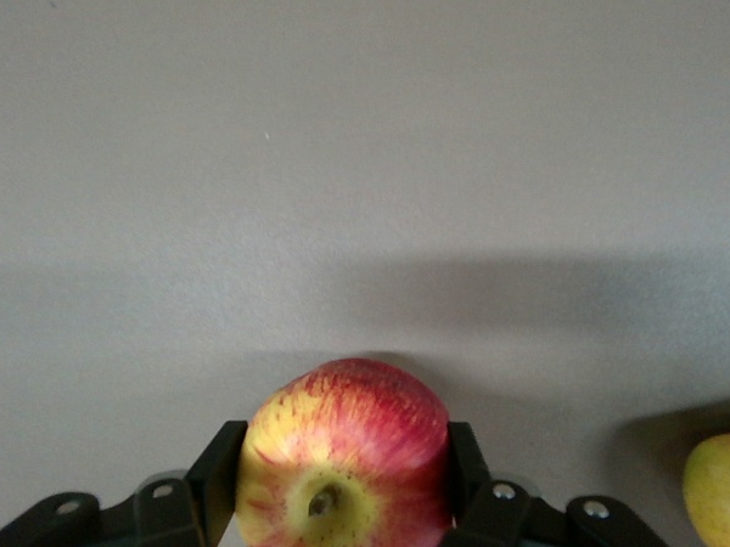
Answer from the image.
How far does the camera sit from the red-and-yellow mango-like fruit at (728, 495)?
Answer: Maybe 0.145 m.
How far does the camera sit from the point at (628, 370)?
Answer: Maybe 0.185 m.
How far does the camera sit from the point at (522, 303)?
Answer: Maybe 0.191 m.
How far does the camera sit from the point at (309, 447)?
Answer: Maybe 0.133 m.
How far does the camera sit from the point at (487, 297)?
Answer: Maybe 0.193 m.
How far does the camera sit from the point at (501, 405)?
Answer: Maybe 0.191 m.
